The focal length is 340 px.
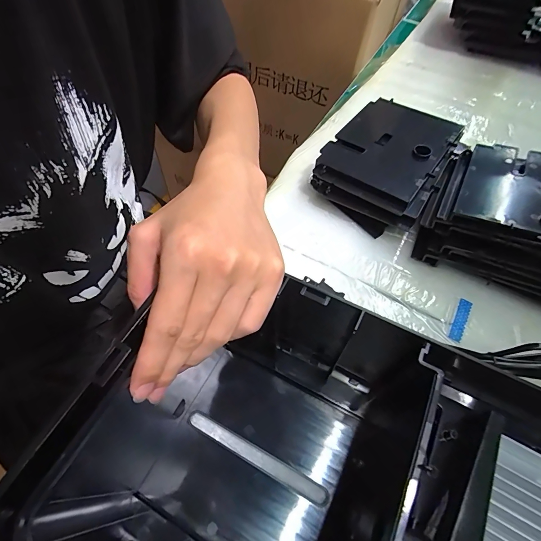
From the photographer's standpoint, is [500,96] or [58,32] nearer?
[58,32]

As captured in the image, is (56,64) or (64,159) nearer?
(56,64)

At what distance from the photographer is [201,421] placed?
0.291 metres

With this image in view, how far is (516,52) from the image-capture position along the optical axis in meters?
0.613

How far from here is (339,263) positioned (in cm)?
38.3

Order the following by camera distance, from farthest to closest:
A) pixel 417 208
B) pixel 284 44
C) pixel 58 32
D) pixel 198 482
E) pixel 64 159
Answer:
pixel 284 44, pixel 417 208, pixel 198 482, pixel 64 159, pixel 58 32

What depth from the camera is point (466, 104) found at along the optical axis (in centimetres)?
55.4

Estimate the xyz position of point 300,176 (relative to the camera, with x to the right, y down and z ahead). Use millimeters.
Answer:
(41, -127, 454)

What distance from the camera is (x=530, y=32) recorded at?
593 millimetres

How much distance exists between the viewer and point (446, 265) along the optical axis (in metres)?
0.361

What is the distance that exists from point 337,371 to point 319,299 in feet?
0.383

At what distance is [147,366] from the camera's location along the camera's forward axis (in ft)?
0.574

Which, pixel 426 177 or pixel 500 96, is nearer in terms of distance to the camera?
pixel 426 177

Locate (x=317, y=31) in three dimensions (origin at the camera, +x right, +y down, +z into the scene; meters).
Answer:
(0.082, -0.418, 0.587)

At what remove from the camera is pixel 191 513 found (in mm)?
251

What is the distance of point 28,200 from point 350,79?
1.905 ft

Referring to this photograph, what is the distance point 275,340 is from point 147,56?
0.268 metres

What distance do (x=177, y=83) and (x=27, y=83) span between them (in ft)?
0.497

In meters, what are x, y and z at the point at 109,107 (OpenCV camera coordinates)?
(-0.116, -0.117, 0.241)

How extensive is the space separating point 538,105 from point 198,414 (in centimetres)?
66.3

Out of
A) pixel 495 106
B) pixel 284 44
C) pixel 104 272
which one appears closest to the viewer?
pixel 104 272

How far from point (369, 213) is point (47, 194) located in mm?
304

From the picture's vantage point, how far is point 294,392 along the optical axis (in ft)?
0.966
